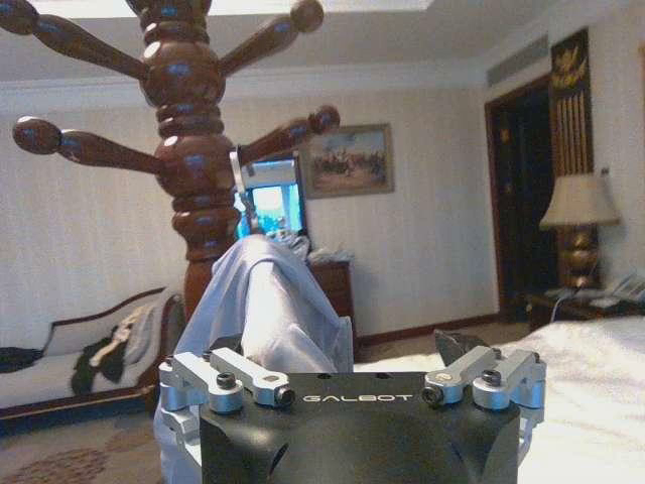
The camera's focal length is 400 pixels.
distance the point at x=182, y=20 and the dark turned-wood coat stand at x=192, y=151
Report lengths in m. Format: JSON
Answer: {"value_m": 0.13}
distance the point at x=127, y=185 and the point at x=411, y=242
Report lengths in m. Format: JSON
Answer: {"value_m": 2.52}
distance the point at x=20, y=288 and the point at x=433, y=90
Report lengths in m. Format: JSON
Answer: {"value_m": 3.90}
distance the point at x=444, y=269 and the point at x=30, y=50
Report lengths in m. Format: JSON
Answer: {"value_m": 3.61}
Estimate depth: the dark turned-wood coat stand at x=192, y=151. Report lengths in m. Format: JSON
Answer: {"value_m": 0.40}
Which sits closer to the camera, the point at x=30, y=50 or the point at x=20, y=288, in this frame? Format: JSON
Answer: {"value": "point at x=30, y=50"}
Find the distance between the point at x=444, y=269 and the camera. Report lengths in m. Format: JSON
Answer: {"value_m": 3.80}
